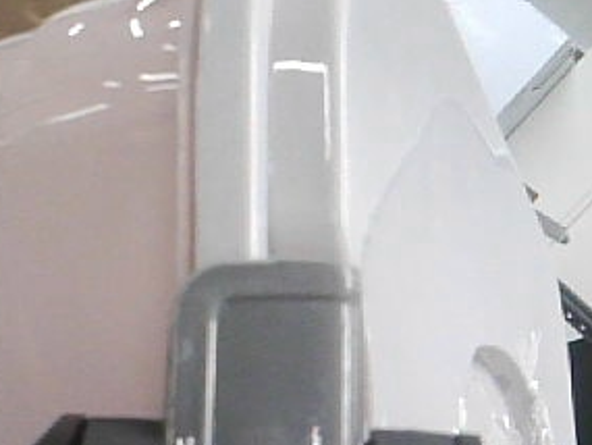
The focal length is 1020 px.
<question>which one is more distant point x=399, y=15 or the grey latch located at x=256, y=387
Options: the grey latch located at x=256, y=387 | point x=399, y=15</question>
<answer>point x=399, y=15</answer>
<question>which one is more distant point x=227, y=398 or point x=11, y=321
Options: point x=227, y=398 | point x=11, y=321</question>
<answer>point x=11, y=321</answer>
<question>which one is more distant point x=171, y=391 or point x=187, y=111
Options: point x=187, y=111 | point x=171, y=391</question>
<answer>point x=187, y=111</answer>
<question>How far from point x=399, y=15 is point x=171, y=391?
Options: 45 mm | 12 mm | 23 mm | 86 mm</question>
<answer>86 mm</answer>
